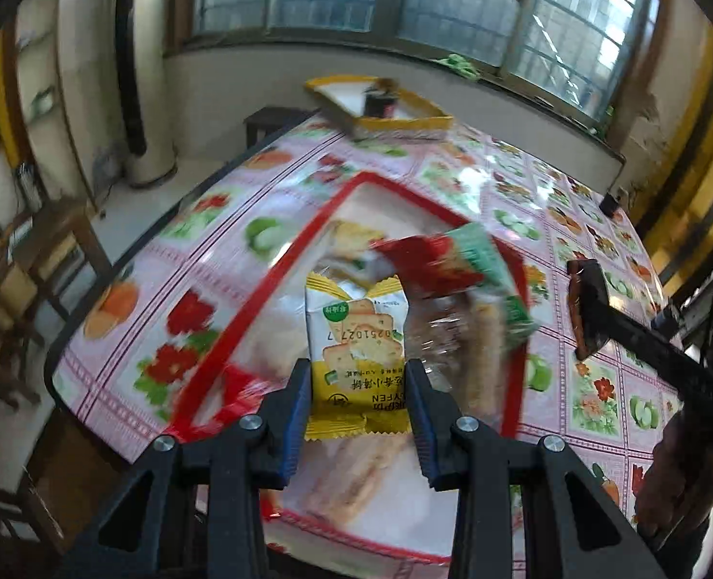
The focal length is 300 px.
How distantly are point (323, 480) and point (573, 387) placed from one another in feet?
0.869

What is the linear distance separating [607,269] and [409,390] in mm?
524

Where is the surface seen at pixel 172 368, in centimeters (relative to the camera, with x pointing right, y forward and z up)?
(-12.4, 16.8, -5.3)

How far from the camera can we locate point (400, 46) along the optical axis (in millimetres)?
1051

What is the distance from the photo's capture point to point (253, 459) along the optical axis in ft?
0.208

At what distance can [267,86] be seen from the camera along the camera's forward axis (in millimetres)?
1259

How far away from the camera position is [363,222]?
0.278 meters

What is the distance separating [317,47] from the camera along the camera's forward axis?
1.068m

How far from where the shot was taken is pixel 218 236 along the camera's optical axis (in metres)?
0.232

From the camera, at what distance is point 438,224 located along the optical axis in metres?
0.297

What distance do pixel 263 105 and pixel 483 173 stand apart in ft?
4.579

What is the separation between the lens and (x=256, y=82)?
1248 millimetres

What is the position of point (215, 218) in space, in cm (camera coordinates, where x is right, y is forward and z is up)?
(-12.9, 24.4, 6.5)

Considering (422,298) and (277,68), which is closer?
(422,298)

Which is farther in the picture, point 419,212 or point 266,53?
point 266,53

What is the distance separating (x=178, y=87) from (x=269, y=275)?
1993mm
